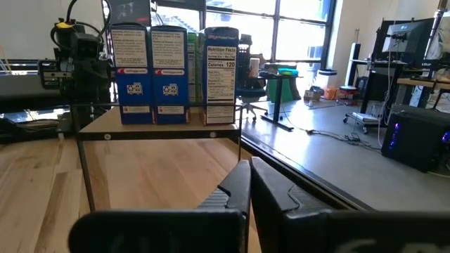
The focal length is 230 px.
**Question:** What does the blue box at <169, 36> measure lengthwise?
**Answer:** 119 millimetres

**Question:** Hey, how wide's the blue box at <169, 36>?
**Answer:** 41 millimetres

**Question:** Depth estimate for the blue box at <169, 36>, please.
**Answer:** 267 millimetres

